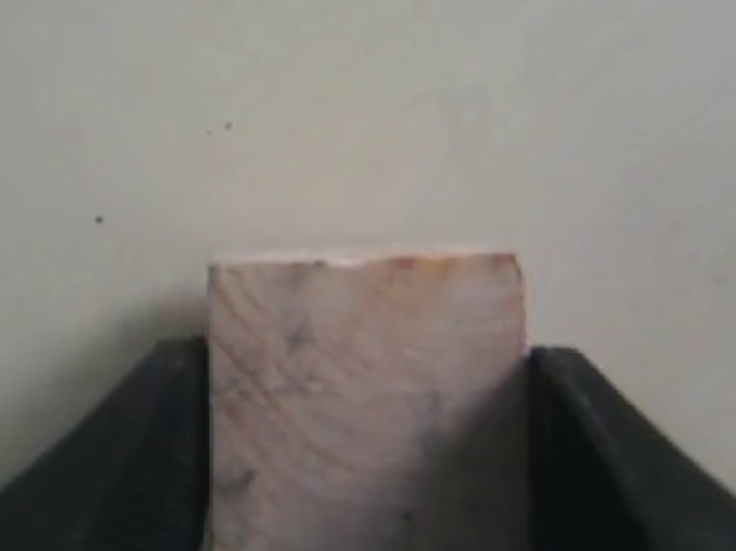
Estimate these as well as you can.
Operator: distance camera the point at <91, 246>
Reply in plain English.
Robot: Relative to the camera, the point at <91, 246> sits at a depth of 15.4cm.
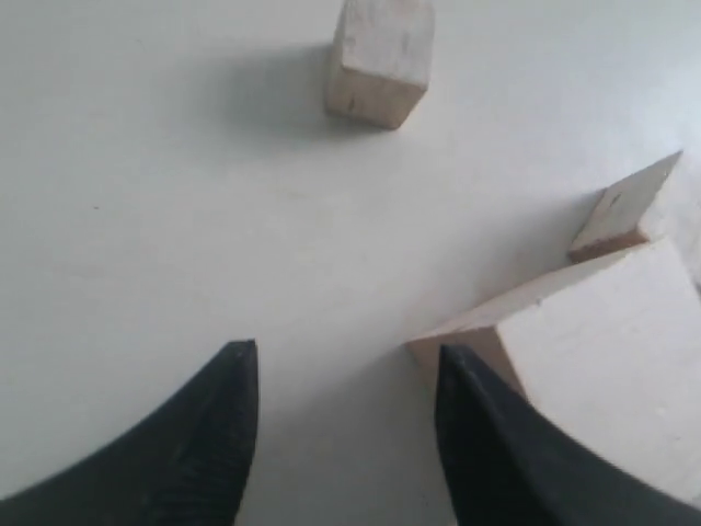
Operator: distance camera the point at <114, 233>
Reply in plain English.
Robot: Relative to the camera, the point at <114, 233> sits at a depth of 22.3cm.
